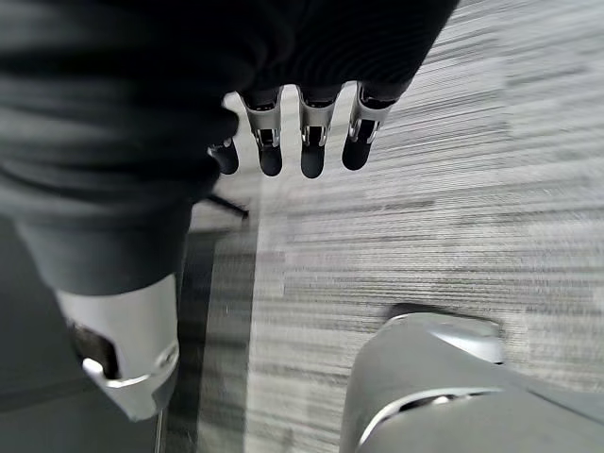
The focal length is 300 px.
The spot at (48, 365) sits 34.9 cm from the camera.
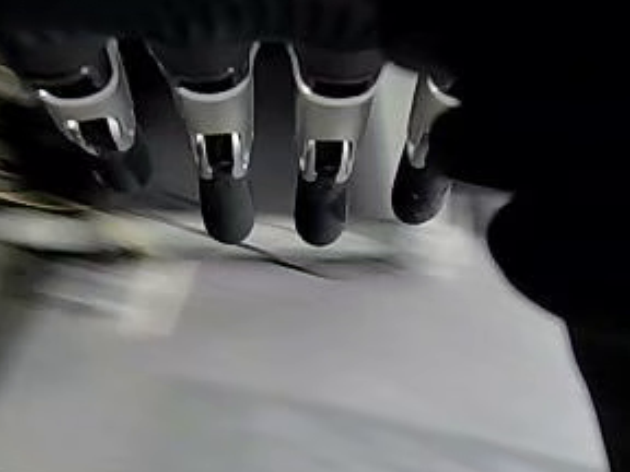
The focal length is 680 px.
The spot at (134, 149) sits 16.9 cm from the camera.
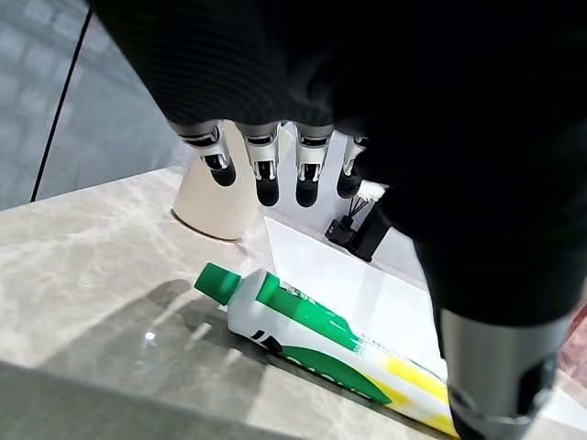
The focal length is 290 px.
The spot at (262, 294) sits 12.7 cm from the camera.
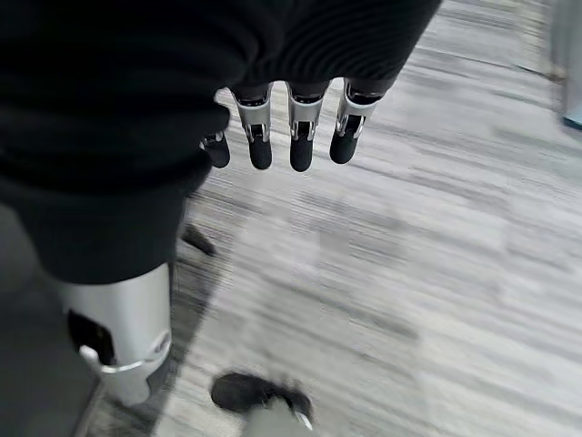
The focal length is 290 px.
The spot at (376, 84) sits 9.8 cm from the camera.
